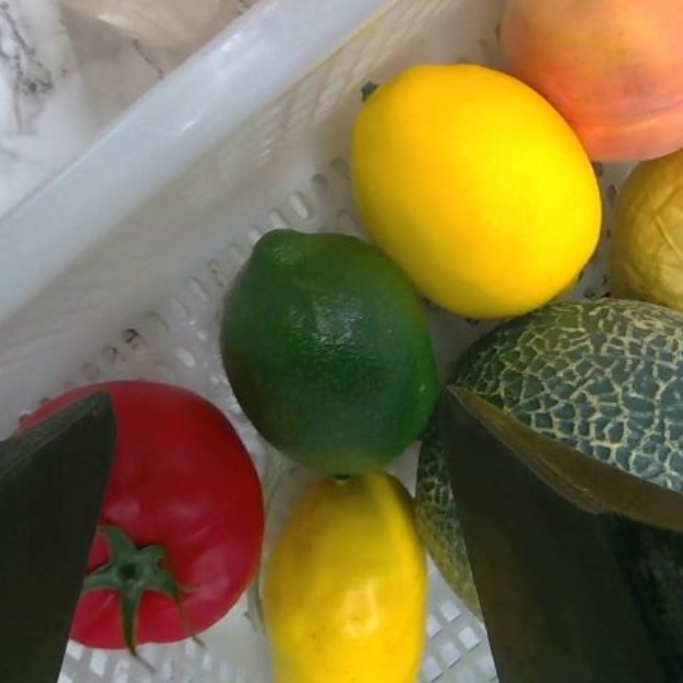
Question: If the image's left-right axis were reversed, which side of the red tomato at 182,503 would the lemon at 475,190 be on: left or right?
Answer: Left

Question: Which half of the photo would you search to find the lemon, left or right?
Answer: Right

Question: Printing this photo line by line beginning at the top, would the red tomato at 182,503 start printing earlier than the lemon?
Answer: No

